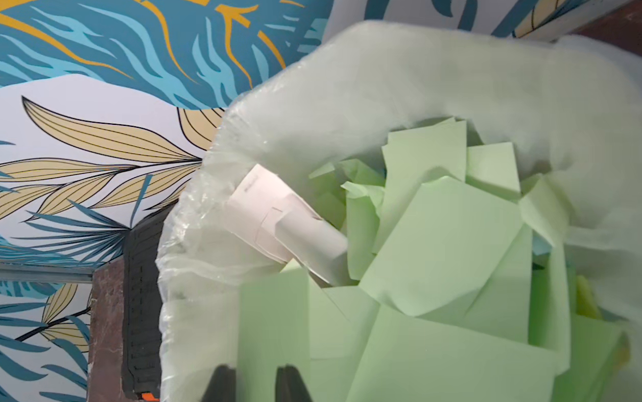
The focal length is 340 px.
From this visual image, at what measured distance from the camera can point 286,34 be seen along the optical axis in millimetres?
339

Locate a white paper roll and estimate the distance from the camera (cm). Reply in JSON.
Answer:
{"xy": [286, 223], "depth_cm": 21.8}

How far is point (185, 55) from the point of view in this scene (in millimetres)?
325

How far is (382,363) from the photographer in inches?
7.27

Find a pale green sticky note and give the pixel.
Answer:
[270, 309]

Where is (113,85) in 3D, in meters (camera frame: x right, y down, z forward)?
(-0.224, -0.116, 0.330)

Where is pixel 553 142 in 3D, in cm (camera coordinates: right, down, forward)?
(9.0, -2.2, 15.7)

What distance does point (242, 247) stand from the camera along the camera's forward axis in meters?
0.224

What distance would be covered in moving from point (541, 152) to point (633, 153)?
0.223 ft

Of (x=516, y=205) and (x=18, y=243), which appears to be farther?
(x=18, y=243)

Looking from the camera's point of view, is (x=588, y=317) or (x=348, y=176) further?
(x=348, y=176)

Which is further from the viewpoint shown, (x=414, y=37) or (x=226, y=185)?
(x=226, y=185)

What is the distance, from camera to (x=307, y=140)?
23.5cm

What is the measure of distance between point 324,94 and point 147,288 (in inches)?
19.61

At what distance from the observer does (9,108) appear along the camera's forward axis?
31.7cm

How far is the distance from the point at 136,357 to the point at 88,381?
351 millimetres

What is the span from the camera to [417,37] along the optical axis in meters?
0.155

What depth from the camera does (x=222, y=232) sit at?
21.8 centimetres

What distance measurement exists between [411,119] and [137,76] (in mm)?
279
